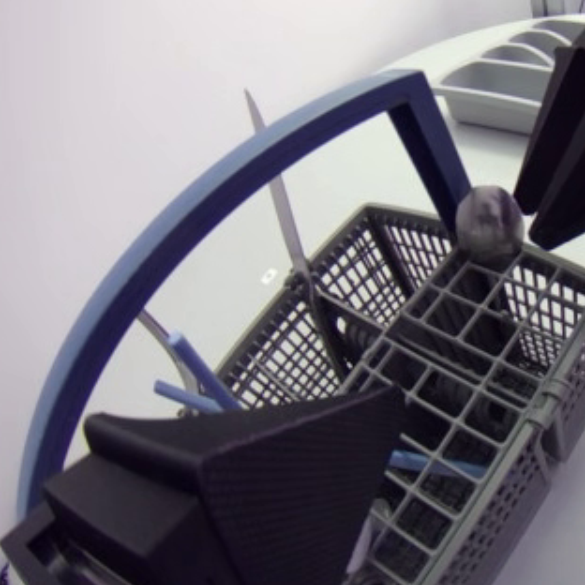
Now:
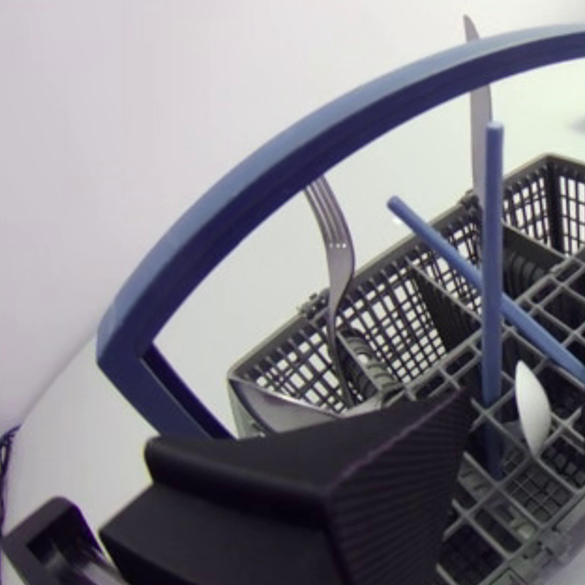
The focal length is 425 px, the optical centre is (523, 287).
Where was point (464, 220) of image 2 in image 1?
[292, 301]
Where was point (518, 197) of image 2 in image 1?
[347, 257]
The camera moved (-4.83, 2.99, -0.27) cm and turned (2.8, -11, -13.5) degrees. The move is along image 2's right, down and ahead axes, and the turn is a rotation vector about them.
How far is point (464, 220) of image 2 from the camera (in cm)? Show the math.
In image 1: (292, 301)
Lens distortion: too large to triangulate
Depth by eye ≈ 22.2 cm
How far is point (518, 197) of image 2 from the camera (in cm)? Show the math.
In image 1: (347, 257)
Lens distortion: too large to triangulate
Depth by eye ≈ 25.1 cm
